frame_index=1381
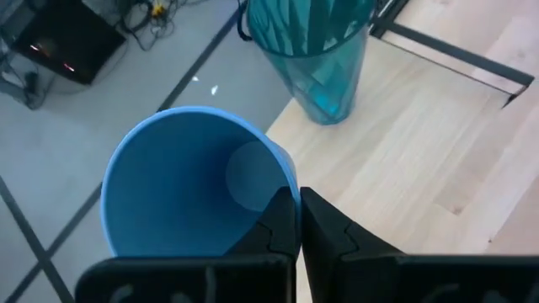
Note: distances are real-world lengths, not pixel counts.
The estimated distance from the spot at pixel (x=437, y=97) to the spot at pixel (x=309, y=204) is 0.277 metres.
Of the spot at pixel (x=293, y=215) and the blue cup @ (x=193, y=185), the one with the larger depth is the blue cup @ (x=193, y=185).
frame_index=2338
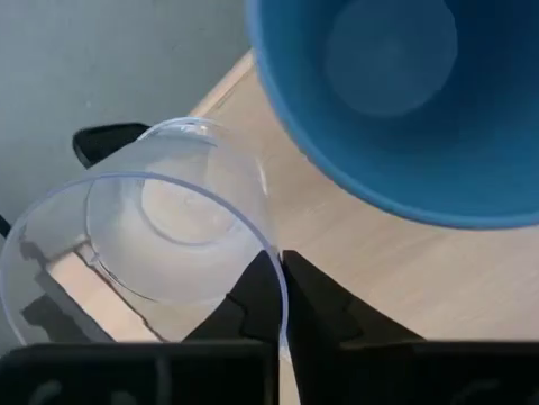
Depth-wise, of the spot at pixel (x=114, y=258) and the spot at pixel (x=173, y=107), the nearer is the spot at pixel (x=114, y=258).
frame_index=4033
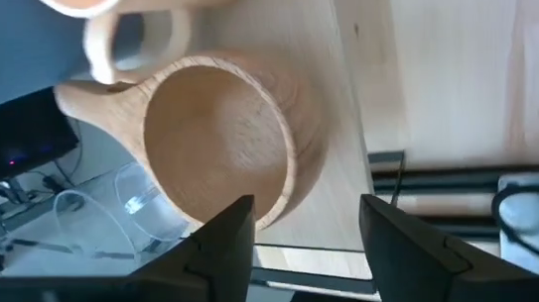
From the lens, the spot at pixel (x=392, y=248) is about 0.080 metres away.
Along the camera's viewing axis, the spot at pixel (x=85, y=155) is 2.108 metres out.
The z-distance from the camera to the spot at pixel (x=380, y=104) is 0.311 metres.
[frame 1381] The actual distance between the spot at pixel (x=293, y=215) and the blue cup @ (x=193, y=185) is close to 0.091 metres.
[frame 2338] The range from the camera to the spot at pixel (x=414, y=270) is 0.175 metres.
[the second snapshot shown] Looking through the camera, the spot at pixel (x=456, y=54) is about 0.148 metres away.
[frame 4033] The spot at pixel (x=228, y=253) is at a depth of 0.070 metres.
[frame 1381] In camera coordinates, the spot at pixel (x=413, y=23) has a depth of 0.481 metres.
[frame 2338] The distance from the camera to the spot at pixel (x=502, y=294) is 0.172 metres.
